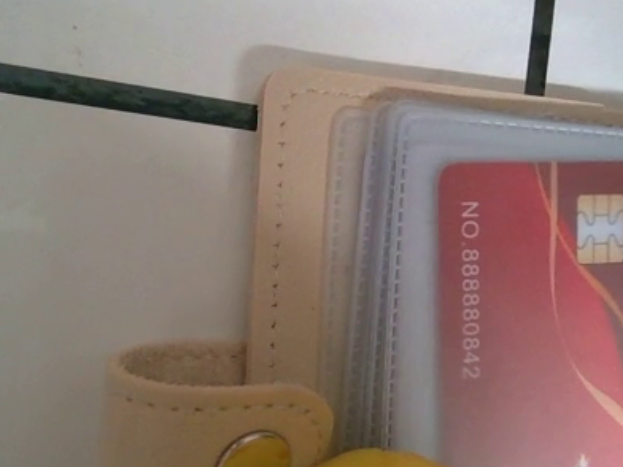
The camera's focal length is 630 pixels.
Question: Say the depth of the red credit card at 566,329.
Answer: around 3.7 inches

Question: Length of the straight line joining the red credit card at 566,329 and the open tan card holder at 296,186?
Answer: around 1.9 inches

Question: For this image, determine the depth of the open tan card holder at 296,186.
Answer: around 3.8 inches

